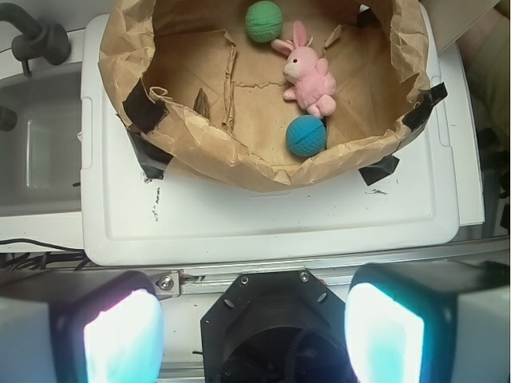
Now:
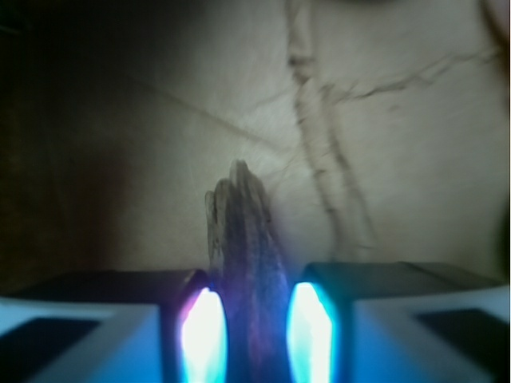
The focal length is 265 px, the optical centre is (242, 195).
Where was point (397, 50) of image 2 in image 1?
[256, 76]
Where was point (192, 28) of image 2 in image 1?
[204, 55]
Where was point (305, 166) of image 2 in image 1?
[223, 99]
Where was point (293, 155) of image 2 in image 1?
[221, 96]
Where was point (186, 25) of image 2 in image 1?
[203, 54]
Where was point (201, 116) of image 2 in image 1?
[200, 80]
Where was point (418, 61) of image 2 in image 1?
[260, 80]
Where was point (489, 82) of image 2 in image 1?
[279, 90]
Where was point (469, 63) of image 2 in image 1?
[275, 84]
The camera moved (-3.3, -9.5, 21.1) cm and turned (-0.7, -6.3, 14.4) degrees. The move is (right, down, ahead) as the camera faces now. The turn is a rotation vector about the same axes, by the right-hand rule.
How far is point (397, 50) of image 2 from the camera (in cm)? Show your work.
In image 1: (256, 76)
Lens distortion: too large to triangulate
Estimated depth ≈ 7.3 cm
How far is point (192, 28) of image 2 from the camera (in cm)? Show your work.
In image 1: (204, 55)
Lens distortion: too large to triangulate
Estimated depth ≈ 7.8 cm
